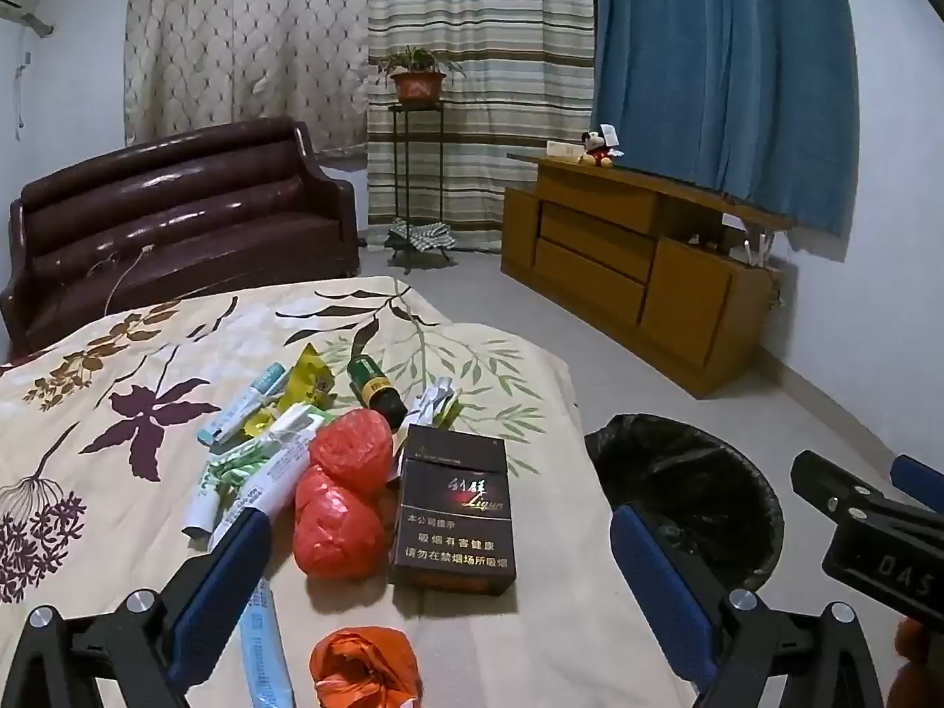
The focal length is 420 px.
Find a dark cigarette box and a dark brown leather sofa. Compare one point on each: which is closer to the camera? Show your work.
Dark cigarette box: at (454, 511), depth: about 19.5 cm
Dark brown leather sofa: at (182, 217), depth: about 179.8 cm
Depths: 19.5 < 179.8
Closer: dark cigarette box
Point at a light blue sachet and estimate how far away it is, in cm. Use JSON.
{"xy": [267, 674], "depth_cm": 13.8}
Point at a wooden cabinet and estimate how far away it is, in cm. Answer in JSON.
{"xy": [638, 265], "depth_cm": 140.1}
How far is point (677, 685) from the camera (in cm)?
13.7
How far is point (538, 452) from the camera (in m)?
0.260
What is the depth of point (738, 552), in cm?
35.1
